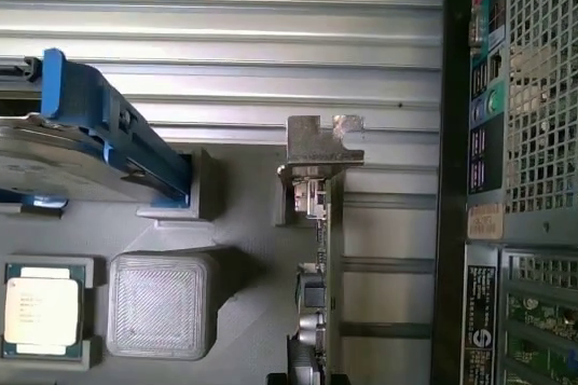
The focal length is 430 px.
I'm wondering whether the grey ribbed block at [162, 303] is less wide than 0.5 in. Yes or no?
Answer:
No.
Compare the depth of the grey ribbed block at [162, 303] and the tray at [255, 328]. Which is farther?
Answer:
The tray.
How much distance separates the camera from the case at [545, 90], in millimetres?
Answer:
170 mm.
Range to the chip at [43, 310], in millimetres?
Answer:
239 mm.
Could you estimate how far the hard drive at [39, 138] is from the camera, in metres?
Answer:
0.115 m.
